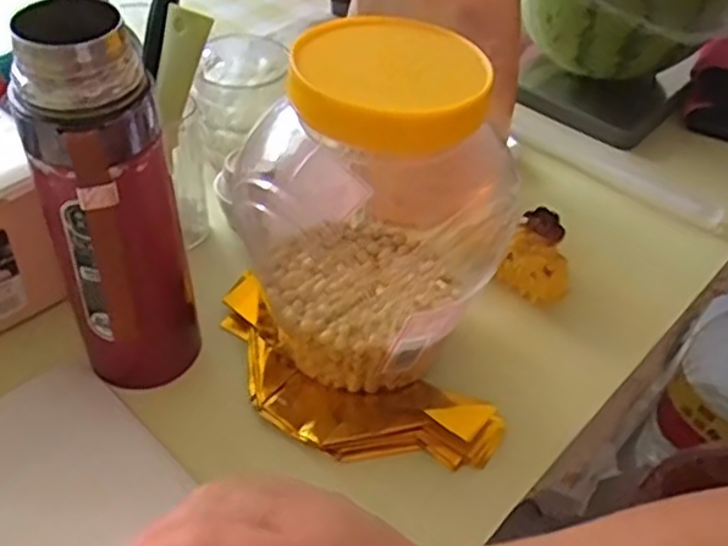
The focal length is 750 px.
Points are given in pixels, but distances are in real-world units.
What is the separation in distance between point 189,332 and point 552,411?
0.226m

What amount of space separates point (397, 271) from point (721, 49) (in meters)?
0.427

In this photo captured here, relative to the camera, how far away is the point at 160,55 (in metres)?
0.472

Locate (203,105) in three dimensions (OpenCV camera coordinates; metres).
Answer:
(-0.115, -0.119, 0.534)

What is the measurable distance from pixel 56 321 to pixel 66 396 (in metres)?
0.056

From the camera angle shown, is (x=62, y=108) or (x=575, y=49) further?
(x=575, y=49)

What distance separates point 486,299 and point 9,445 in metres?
0.303

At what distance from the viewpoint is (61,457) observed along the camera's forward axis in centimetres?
40.7

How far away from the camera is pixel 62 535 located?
1.203ft

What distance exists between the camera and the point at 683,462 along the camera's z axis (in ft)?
2.255

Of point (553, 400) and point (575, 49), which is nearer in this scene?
point (553, 400)

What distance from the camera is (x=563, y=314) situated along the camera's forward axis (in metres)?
0.502

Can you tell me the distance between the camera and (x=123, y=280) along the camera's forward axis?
37.5 cm

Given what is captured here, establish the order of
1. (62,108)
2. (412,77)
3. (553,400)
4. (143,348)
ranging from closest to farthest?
(62,108)
(412,77)
(143,348)
(553,400)

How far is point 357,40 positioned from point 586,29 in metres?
0.315

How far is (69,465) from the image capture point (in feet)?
1.323

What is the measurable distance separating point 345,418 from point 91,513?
5.86 inches

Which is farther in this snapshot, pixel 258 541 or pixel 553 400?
pixel 553 400

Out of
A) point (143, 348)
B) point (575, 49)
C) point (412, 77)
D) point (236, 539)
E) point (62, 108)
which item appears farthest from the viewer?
point (575, 49)

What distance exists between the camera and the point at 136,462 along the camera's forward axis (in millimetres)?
401

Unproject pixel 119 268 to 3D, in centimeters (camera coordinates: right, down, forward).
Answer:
(-12.1, -0.2, 36.9)

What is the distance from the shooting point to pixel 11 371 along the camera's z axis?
44.6cm

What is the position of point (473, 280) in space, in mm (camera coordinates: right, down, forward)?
(65, 4, 447)
